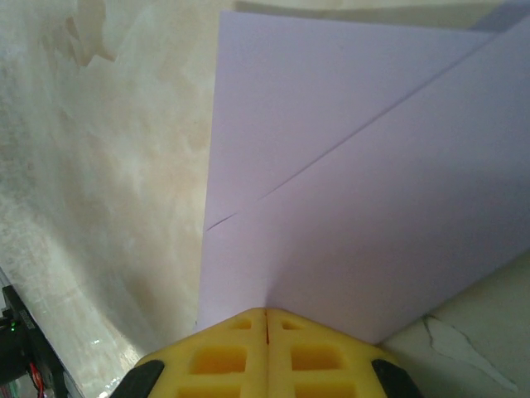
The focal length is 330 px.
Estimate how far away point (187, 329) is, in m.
0.128
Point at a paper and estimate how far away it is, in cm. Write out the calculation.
Location: (400, 217)
Endpoints: (344, 142), (444, 299)
Span in pixels = sqrt((444 - 344)**2 + (299 - 142)**2) = 186 px
Actual span ~ 3.5 cm
Distance from the camera = focal length * actual span / span in pixels = 330 * 3.5 / 186 = 6.2 cm
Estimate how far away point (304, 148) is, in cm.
7.3
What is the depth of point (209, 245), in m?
0.105
